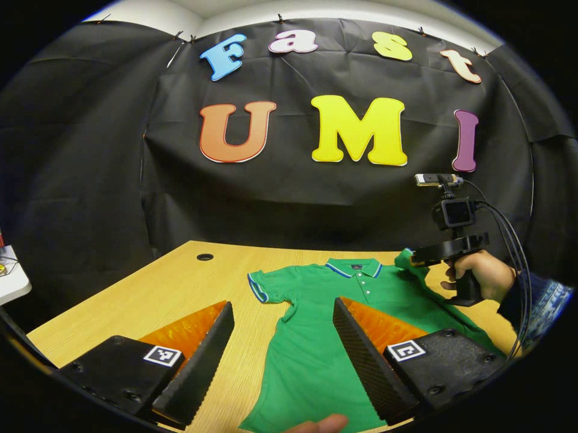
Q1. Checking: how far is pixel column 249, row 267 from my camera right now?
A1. The depth is 51.7 centimetres.

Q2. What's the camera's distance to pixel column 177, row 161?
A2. I'd estimate 68.0 centimetres.

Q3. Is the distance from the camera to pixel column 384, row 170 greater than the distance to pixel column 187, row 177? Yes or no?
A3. No

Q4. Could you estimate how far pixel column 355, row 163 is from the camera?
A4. Maybe 61.2 centimetres.

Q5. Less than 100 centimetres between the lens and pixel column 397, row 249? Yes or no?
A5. Yes

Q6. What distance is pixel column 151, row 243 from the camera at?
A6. Approximately 75.7 centimetres.

